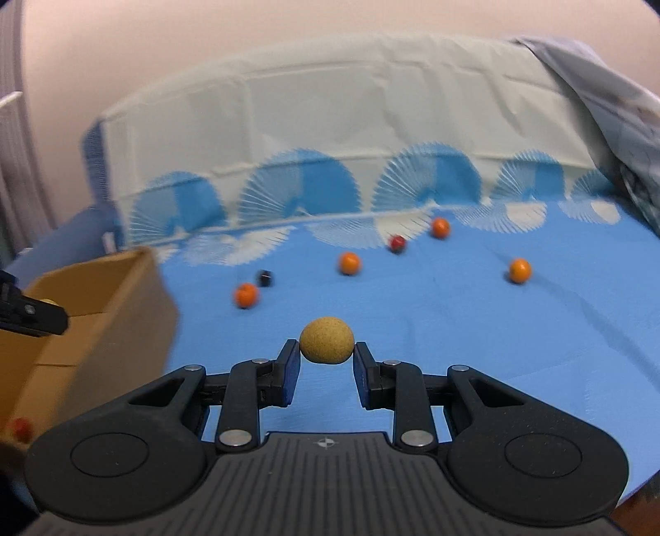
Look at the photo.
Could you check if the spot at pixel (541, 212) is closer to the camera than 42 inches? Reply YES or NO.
YES
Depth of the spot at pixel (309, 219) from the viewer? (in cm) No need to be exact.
68
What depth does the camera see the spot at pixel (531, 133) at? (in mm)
595
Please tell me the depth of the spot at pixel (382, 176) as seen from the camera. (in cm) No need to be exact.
65
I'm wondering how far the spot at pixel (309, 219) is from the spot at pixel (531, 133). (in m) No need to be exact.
0.61
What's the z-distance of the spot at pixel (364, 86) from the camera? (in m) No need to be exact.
0.58
